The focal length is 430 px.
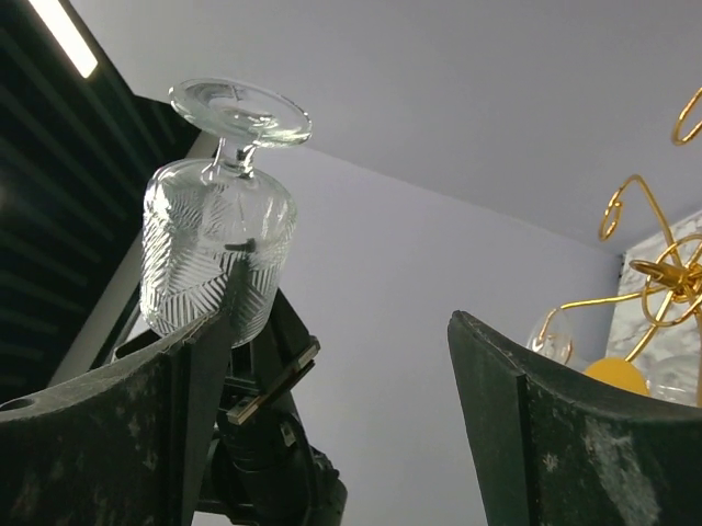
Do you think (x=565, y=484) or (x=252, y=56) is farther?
(x=252, y=56)

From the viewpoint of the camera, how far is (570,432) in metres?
0.065

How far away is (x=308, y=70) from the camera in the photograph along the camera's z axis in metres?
0.779

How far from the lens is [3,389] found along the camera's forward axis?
2.198m

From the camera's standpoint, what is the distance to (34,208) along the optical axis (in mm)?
2021

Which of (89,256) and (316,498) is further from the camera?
(89,256)

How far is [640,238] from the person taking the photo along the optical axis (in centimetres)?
88.9

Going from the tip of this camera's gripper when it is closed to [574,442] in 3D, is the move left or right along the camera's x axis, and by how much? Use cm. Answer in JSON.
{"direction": "right", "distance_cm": 3.9}

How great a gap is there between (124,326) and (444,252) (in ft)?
7.580

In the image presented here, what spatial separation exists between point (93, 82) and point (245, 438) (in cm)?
238.9

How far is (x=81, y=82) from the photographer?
6.612 ft

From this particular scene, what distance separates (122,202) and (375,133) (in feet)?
7.295

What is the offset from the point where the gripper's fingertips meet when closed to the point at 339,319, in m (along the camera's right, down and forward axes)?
(-0.026, 0.093, 0.758)

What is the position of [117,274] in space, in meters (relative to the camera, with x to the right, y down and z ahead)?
(-1.491, 0.053, 2.690)

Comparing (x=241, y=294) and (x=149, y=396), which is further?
(x=241, y=294)

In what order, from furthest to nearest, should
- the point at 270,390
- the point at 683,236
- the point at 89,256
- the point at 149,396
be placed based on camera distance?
the point at 89,256 > the point at 683,236 > the point at 270,390 > the point at 149,396

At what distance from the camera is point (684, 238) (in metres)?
0.703

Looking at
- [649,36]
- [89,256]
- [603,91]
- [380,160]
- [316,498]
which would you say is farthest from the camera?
[89,256]

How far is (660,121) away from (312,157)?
681mm

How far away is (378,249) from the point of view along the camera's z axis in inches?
37.79

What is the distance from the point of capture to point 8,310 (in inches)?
81.68

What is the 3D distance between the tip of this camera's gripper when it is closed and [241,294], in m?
0.063

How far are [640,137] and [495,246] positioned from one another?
1.227ft

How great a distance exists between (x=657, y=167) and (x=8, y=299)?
2.582 m

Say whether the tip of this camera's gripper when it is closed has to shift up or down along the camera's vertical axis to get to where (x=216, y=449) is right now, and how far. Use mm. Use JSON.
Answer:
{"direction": "down", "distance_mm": 121}

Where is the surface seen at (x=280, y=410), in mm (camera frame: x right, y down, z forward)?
(-51, 100, 296)

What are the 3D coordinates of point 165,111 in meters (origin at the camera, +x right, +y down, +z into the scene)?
(-1.196, -0.979, 2.693)
